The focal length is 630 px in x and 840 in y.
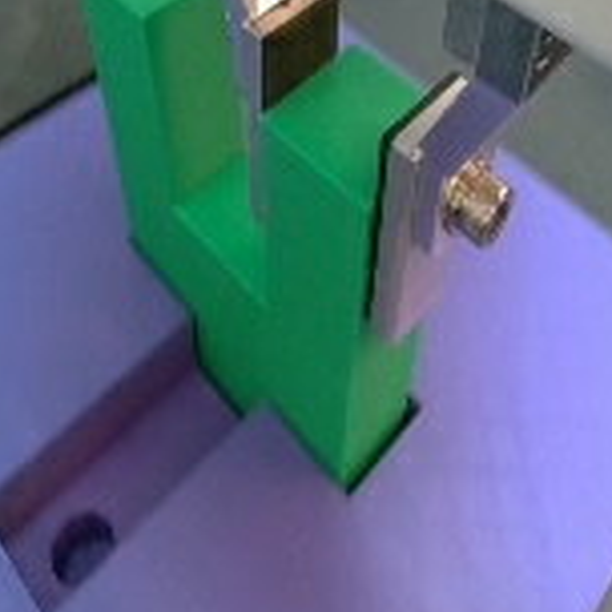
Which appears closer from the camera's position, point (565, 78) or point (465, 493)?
point (465, 493)

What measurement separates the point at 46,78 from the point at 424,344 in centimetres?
23.6

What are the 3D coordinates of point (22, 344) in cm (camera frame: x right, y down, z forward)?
(-8.9, 0.9, 19.6)

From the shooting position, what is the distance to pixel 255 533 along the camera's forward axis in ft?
0.56

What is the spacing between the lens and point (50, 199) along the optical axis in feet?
0.75

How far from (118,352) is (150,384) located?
14 mm

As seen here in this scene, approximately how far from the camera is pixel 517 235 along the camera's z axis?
0.23m

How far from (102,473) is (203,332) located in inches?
1.83

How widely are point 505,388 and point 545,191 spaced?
7.7 centimetres

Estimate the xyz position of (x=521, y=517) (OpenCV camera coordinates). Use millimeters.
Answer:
(61, 45, 176)

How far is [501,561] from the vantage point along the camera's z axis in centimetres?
16.9

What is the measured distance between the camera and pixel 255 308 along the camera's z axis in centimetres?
17.3

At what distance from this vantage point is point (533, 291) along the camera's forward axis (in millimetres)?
220

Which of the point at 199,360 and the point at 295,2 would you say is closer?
the point at 295,2

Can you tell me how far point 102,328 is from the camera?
0.20 m

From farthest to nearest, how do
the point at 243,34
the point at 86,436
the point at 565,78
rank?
the point at 565,78
the point at 86,436
the point at 243,34

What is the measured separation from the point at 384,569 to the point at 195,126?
10.5 cm

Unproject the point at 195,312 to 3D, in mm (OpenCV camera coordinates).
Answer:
(-36, 2, 204)

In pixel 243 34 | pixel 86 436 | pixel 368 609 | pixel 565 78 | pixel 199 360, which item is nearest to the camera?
pixel 243 34

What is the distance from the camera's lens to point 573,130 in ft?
1.17

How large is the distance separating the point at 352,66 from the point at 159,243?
0.09m

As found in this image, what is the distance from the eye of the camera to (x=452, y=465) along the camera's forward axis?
18.4 cm

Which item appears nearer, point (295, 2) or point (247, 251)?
point (295, 2)
